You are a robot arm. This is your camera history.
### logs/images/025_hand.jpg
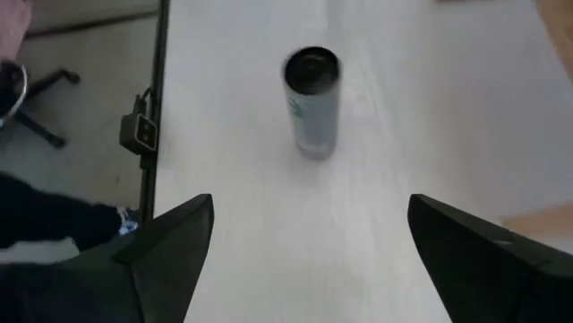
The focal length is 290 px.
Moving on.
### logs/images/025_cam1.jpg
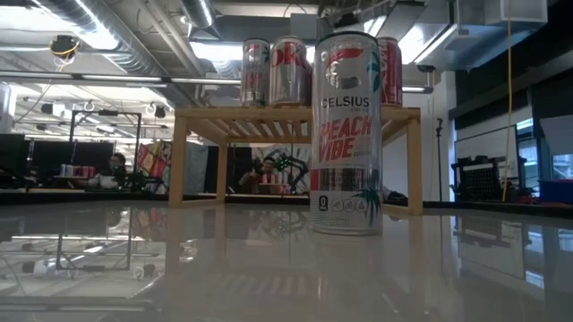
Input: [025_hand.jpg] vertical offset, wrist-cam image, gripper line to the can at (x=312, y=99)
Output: 0.015 m up
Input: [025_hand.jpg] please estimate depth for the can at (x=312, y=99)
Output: 0.271 m
